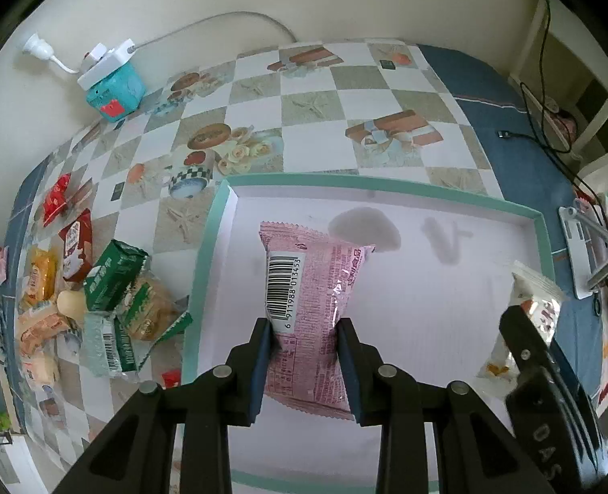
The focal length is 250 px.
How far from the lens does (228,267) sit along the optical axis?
0.188 m

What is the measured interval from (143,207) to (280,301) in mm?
206

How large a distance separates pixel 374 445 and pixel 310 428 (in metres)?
0.051

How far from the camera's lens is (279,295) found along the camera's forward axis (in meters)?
0.113

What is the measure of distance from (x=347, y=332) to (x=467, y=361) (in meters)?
0.129

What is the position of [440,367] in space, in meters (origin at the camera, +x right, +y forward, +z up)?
(0.103, 0.147, -0.088)

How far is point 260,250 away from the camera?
7.50 inches

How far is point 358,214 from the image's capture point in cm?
19.1

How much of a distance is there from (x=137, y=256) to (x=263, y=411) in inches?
6.61

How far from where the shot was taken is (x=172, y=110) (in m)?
0.273

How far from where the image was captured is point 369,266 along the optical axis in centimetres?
17.8

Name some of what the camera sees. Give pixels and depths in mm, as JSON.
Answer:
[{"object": "pink packet", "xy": [314, 307], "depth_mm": 110}, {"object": "empty tray", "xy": [383, 187], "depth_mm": 177}]

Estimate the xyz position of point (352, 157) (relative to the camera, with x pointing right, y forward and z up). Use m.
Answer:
(0.044, 0.212, 0.082)

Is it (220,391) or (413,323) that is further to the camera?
(413,323)

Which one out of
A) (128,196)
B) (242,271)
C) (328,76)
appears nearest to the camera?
(242,271)

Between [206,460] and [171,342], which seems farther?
[171,342]

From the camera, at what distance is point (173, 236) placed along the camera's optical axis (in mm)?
206

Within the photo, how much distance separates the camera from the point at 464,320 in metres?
0.156
